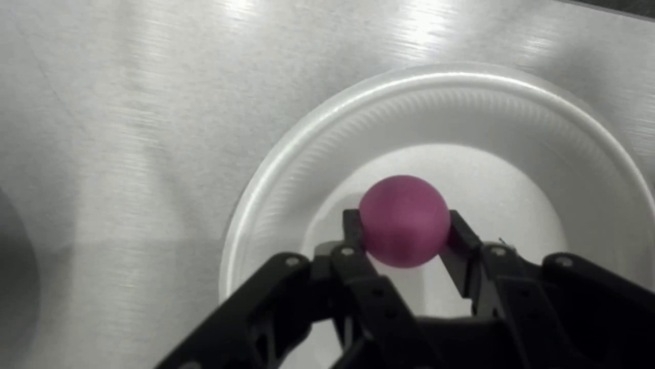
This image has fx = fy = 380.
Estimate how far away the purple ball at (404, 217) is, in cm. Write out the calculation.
Real size ≈ 3.8 cm
Edges: (397, 175), (414, 267)
Apparent size = √((414 − 397)² + (267 − 175)²) = 94 px
Depth = focal length × real size / apparent size = 380 × 3.8 / 94 = 15.4 cm
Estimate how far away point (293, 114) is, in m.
0.20
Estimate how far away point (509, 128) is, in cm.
19.3
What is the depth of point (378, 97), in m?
0.17
